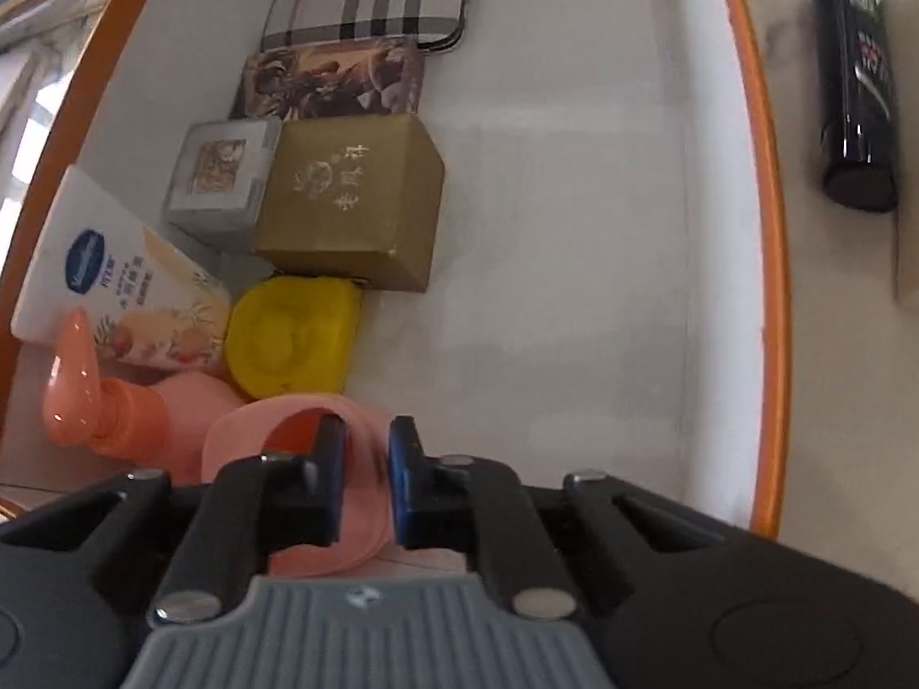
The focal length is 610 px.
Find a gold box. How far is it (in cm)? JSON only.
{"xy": [354, 190], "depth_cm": 21.0}
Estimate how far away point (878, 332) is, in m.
0.17
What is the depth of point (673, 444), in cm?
18.3
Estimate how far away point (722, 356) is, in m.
0.14
